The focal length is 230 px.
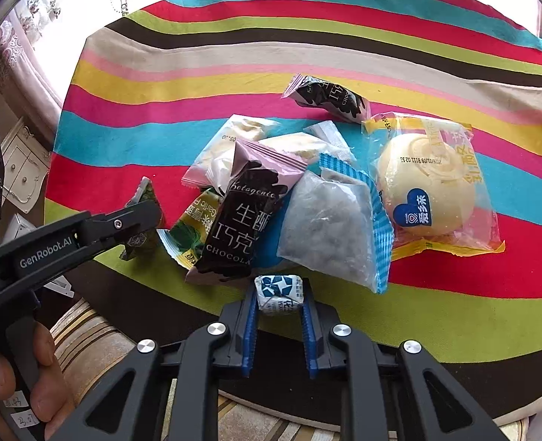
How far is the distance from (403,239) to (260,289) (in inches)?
3.18

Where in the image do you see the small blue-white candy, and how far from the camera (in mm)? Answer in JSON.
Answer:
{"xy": [278, 292], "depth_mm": 100}

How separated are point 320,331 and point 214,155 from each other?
147mm

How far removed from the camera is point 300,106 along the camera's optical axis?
18.9 centimetres

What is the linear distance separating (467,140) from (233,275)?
0.547ft

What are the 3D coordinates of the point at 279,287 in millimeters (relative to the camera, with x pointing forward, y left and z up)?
(101, -4, -30)

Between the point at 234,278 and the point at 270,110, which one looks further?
the point at 270,110

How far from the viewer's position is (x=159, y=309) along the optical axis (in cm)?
14.1

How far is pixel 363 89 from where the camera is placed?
0.689ft

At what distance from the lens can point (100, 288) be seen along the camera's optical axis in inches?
6.35

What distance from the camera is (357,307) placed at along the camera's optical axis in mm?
117

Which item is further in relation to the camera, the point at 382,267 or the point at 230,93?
the point at 230,93

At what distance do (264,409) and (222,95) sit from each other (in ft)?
0.991

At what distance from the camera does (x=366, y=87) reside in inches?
8.32

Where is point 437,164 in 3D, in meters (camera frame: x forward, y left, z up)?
(0.103, -0.094, 0.033)

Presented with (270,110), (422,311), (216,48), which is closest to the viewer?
(422,311)

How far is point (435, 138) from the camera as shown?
0.351 feet

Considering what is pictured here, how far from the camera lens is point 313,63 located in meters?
0.244
